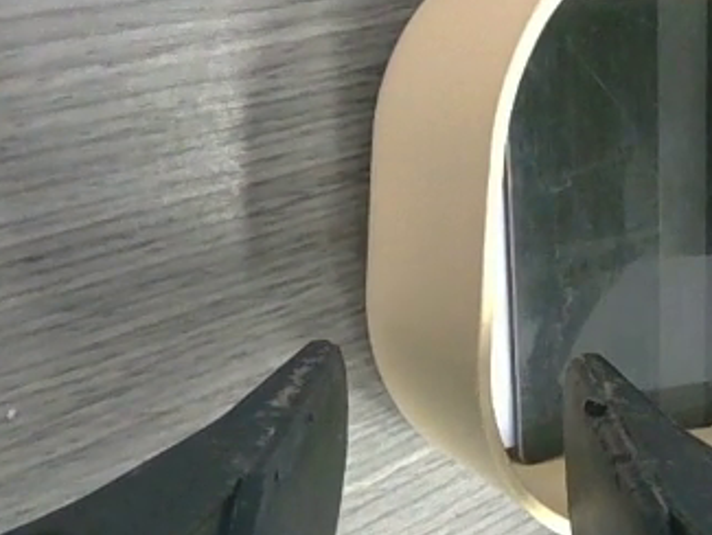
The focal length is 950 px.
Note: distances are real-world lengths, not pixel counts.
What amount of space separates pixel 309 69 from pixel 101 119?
0.113ft

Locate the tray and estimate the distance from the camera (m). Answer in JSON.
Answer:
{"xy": [437, 163], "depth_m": 0.138}

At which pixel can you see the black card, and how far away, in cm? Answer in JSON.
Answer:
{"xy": [623, 220], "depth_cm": 17.3}

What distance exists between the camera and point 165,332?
0.511 feet

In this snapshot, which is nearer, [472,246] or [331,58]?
[472,246]

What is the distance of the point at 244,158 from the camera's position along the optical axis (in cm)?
15.6

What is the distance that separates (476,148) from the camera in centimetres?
13.0

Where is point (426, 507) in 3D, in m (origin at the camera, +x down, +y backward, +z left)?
(0.048, -0.188, -0.014)

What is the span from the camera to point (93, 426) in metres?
0.153

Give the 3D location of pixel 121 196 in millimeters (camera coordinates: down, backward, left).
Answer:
(-11, -148, 35)

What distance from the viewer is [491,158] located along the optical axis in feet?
0.417

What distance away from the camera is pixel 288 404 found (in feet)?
0.381

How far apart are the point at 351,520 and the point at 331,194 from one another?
0.204 ft

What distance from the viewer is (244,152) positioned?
15.6 cm

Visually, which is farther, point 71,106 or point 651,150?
point 651,150

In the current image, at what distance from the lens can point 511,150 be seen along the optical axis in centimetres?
15.9

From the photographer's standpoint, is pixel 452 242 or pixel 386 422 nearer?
pixel 452 242

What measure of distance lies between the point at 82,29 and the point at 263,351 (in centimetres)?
5.9

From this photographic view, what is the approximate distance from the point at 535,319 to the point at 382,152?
1.66 inches
